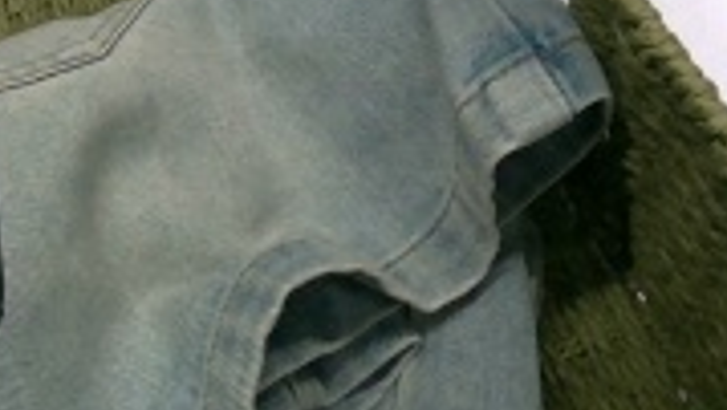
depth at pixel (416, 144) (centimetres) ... 23
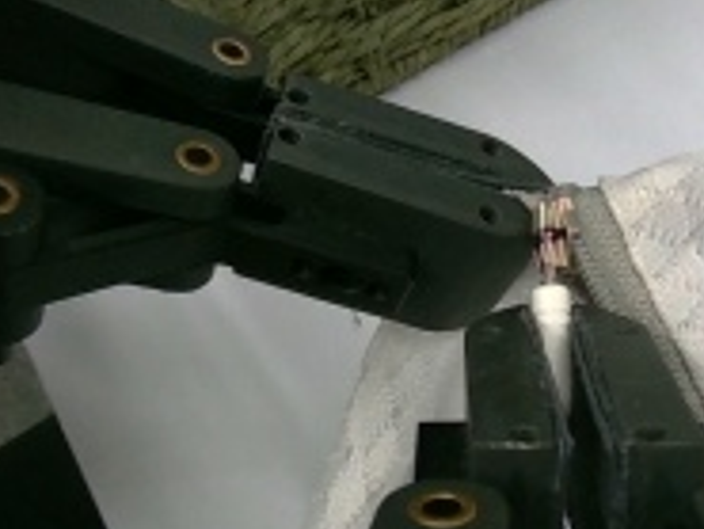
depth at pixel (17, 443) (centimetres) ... 31
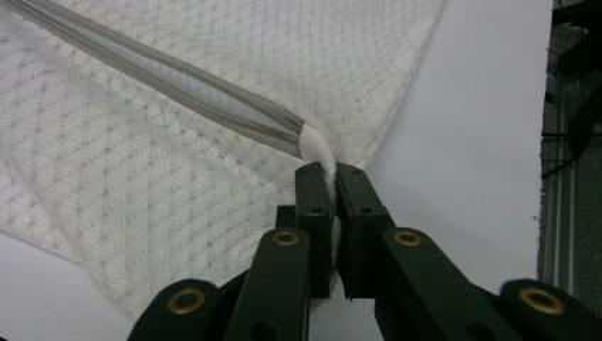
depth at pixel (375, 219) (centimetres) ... 7
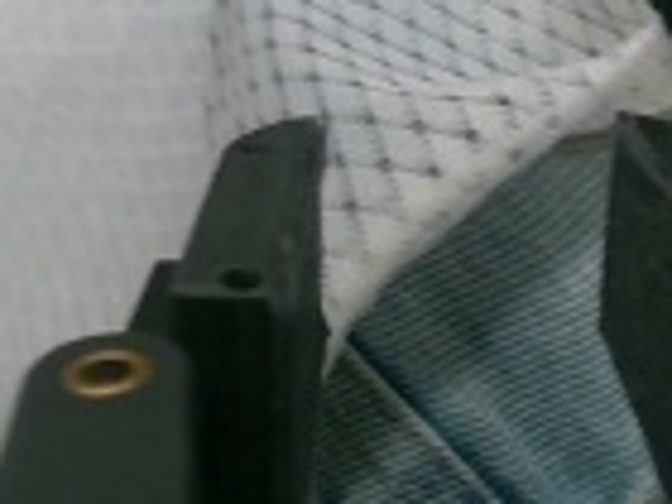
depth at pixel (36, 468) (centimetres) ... 6
